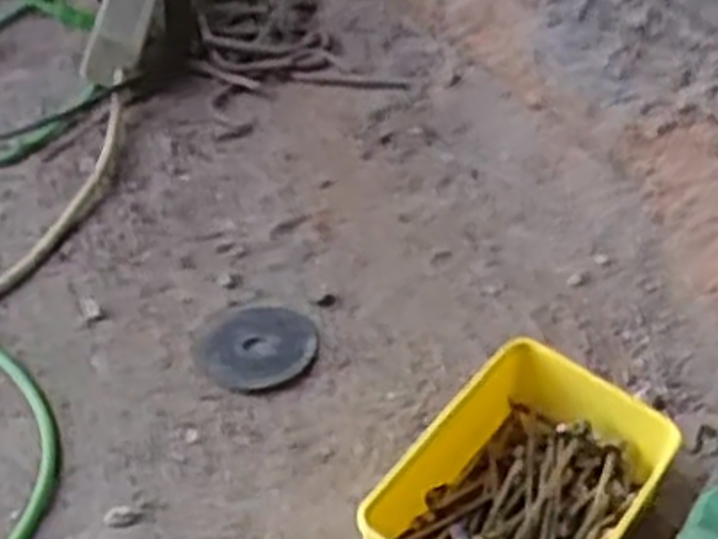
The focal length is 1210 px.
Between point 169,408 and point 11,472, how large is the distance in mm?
98

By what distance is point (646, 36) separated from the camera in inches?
30.69

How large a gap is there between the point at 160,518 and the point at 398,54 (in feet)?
1.567

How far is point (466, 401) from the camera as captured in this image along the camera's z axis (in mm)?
646

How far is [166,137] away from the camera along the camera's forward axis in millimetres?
954

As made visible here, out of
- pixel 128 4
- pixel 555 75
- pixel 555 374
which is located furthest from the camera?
pixel 128 4

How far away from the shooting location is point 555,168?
855 millimetres

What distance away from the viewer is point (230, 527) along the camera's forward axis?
0.680 metres

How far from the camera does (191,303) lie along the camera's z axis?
2.695 feet

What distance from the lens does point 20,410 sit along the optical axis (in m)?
0.752

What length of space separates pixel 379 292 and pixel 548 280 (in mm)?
114

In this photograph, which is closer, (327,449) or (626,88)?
(327,449)

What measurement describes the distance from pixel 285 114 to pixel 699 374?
0.413 m

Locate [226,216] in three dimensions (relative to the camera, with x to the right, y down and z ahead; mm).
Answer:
(-96, -39, 882)

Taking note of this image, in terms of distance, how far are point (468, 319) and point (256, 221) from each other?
18.5cm

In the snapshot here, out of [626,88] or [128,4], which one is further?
[128,4]

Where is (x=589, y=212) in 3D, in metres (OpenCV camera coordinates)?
(0.159, -0.039, 0.825)

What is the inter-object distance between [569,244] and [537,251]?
0.022 metres

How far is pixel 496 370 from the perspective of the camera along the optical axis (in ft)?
2.156

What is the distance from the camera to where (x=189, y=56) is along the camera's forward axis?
1.021 metres

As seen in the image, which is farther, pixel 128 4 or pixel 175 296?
pixel 128 4

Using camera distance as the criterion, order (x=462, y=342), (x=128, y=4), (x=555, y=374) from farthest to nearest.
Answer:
(x=128, y=4)
(x=462, y=342)
(x=555, y=374)

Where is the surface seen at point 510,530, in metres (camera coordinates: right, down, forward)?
(0.079, 0.135, 0.624)
